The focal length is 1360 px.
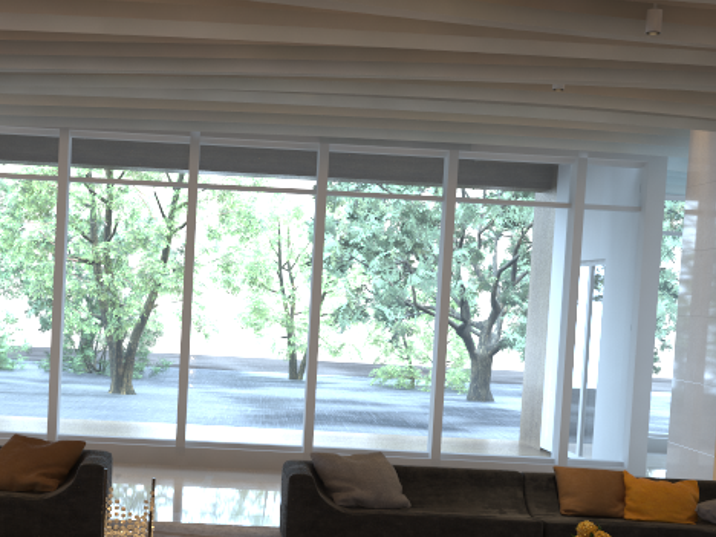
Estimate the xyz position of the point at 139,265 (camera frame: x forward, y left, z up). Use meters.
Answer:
(14.54, 2.35, 0.04)

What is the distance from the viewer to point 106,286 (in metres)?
14.5

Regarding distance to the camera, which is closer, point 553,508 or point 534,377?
point 553,508

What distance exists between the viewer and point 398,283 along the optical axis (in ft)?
48.7

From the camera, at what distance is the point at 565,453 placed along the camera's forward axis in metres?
14.8

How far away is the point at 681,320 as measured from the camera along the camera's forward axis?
13553 mm

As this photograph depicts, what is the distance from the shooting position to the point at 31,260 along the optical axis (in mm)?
14407

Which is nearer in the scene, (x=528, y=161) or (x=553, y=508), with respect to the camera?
(x=553, y=508)

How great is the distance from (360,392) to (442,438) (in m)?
1.04

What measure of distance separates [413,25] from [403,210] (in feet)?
19.7

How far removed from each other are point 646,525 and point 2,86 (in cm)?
649

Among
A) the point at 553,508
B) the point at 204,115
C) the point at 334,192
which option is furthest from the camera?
the point at 334,192

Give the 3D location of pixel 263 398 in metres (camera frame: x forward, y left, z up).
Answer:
(14.65, 1.02, -1.41)

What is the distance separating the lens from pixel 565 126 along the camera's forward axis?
13805mm

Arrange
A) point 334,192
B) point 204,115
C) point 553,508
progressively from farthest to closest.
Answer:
1. point 334,192
2. point 204,115
3. point 553,508

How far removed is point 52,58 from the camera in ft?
34.0

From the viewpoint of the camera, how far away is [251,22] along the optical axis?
8819mm

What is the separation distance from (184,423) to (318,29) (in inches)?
254

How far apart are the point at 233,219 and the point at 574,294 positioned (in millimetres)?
3746

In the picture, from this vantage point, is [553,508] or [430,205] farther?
[430,205]

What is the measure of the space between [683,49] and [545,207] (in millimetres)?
5891

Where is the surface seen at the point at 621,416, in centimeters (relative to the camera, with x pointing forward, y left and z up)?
(1508, -288, -164)

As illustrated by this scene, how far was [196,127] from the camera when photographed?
1396 centimetres
